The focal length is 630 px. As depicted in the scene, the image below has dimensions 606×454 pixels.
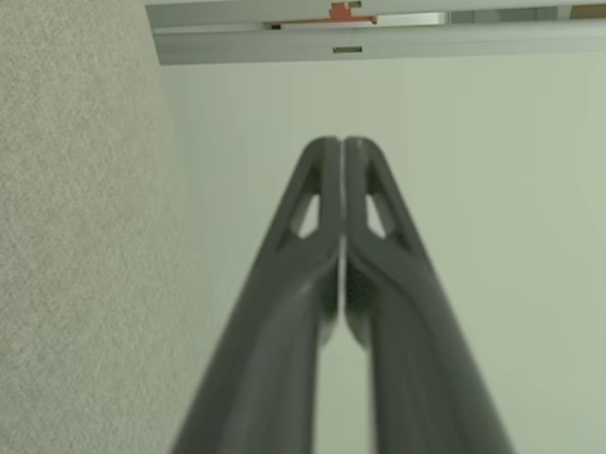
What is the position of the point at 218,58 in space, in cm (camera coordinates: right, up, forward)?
(-10.4, 20.9, 75.8)

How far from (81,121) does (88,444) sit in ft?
0.513

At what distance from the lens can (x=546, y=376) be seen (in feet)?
3.558

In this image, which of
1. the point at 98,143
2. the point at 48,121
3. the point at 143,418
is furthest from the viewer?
the point at 143,418

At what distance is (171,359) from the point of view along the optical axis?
440mm

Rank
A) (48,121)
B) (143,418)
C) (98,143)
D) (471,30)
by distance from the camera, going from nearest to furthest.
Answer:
(48,121)
(98,143)
(143,418)
(471,30)

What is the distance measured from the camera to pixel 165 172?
42.9cm

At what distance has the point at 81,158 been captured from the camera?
0.309 meters

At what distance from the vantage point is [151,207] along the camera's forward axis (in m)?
0.404

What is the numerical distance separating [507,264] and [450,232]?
0.106 metres

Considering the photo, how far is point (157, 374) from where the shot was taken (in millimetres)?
416

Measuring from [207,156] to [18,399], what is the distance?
0.606m

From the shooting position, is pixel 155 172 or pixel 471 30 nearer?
pixel 155 172

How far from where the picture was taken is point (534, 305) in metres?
0.982

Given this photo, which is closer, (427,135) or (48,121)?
(48,121)

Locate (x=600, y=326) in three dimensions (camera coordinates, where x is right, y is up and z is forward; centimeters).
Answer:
(46.5, -15.2, 100.2)

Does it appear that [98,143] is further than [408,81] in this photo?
No

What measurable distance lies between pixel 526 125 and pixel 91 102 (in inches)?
24.21

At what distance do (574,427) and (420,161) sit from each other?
0.647 m

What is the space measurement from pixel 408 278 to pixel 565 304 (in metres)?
0.987

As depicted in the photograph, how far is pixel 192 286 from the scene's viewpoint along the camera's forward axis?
1.601ft

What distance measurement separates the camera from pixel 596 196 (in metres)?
0.846

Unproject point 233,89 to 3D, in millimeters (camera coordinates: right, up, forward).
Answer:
(-87, 175, 779)
